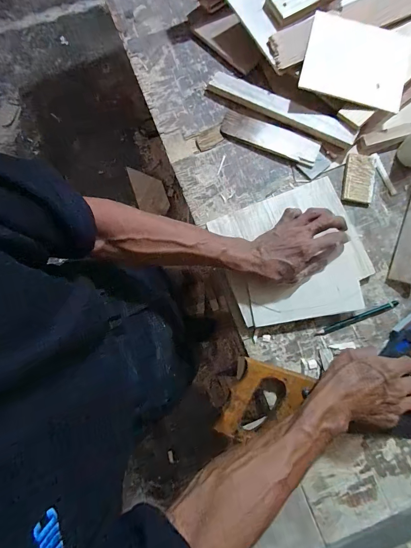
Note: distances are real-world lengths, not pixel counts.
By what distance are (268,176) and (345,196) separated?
0.421ft

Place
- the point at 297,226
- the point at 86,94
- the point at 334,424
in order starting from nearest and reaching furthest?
the point at 334,424
the point at 297,226
the point at 86,94

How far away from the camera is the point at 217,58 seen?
1.669ft

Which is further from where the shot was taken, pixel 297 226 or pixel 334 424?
pixel 297 226

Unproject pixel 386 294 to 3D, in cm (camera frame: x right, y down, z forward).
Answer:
(28.2, 3.0, 44.9)

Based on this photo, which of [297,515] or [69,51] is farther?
[69,51]

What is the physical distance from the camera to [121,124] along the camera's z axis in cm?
150.6

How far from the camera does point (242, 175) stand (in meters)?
0.480

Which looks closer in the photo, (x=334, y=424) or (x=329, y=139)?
(x=334, y=424)

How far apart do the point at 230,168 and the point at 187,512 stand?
1.471ft

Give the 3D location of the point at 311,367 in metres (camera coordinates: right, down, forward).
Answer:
(0.160, 0.135, 0.443)

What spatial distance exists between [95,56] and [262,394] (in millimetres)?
1976

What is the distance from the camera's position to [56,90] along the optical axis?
160.0cm

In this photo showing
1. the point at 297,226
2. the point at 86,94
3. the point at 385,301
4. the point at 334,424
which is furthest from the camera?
the point at 86,94

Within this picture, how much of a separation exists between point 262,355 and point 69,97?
1.793m

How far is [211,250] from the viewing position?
378 millimetres

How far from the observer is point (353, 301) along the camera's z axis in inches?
16.92

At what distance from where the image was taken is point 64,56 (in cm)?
164.0

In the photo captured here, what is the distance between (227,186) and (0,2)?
2.420m

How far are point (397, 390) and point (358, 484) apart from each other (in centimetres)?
17.3

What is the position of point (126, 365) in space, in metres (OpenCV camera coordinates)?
(-0.094, 0.108, 0.372)

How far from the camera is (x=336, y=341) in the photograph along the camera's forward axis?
446 millimetres

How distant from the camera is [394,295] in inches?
17.61
